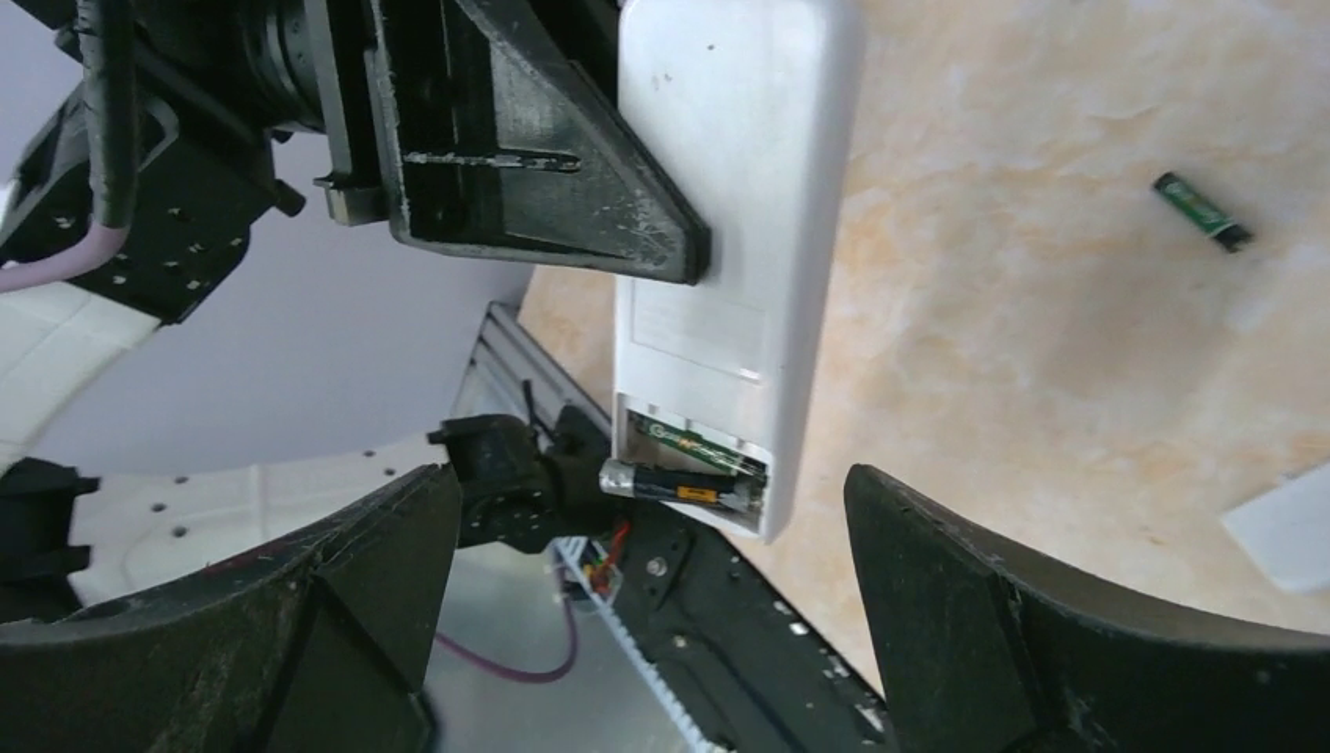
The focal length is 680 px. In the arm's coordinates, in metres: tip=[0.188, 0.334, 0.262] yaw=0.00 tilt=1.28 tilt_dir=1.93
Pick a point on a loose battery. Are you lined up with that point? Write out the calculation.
Loose battery: at (1202, 212)
Spot straight below the gripper: (748, 483)
Offset right in the image ≈ 0.072 m
Offset up in the image ≈ 0.117 m
Image right, in the arm's axes = (cos(yaw), sin(yaw)) = (cos(0.00), sin(0.00)) = (1.000, 0.000)
Image up, in the arm's axes = (-sin(yaw), cos(yaw)) = (0.000, 1.000)
Move = offset right × image right + offset up × image up = 0.072 × (1.000, 0.000) + 0.117 × (0.000, 1.000) = (0.072, 0.117) m
Target = tip + move = (0.188, 0.334) + (0.072, 0.117) = (0.260, 0.451) m
Length of the move = √(0.072² + 0.117²) = 0.137 m
Lined up (within 0.02 m)? 0.137 ≥ 0.02, so no
